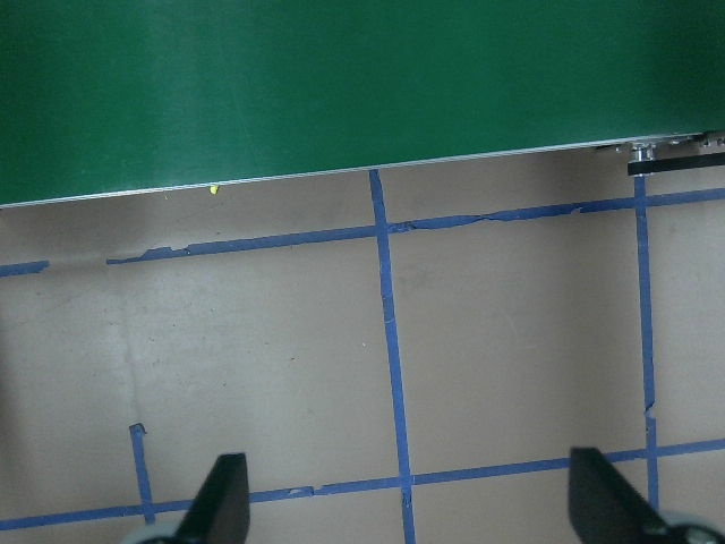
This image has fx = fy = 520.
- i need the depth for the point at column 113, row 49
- approx. 0.388 metres
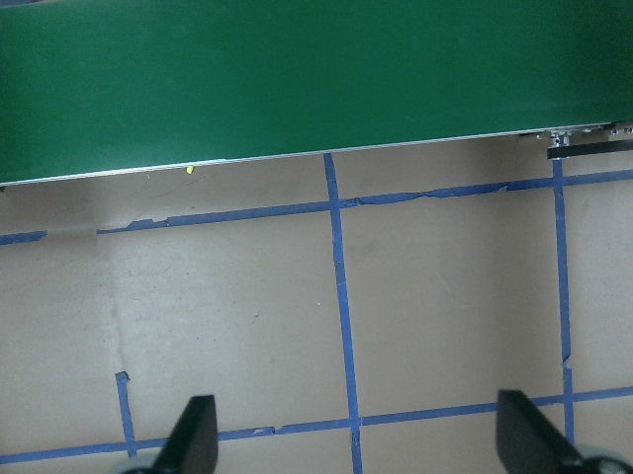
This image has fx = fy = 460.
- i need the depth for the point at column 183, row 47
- approx. 0.395 metres
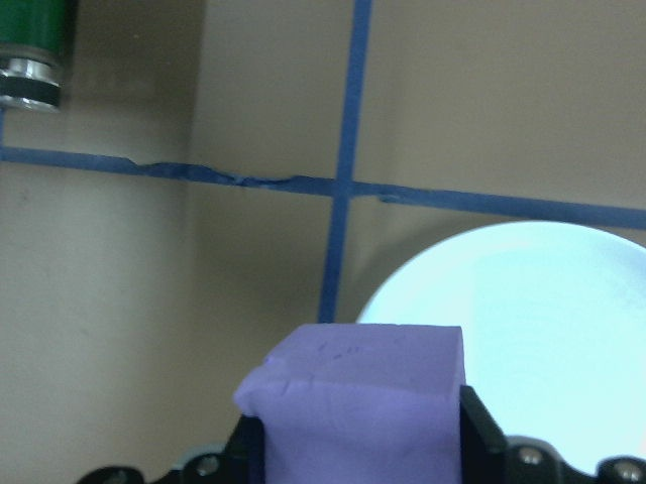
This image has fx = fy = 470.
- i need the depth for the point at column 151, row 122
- approx. 0.289 metres
